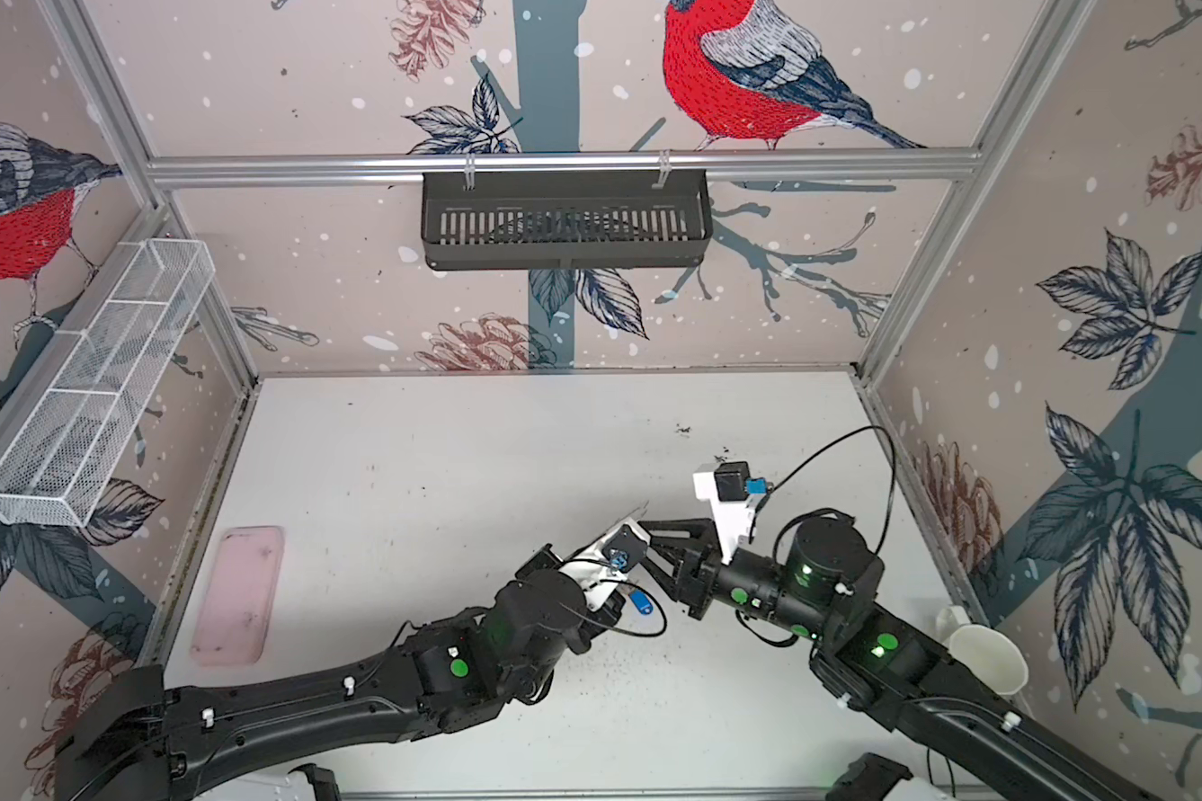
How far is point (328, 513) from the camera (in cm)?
106.2
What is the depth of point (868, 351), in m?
1.24
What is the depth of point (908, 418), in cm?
115.5
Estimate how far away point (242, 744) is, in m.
0.44
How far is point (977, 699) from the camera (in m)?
0.51
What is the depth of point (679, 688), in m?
0.86
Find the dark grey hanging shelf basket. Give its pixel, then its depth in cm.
(471, 221), 97.3 cm
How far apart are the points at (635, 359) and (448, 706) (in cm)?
87.7
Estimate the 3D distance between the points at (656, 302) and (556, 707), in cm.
71.2
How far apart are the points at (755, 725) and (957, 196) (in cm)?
82.8
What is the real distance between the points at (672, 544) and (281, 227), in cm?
82.3
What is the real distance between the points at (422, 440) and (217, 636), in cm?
43.9
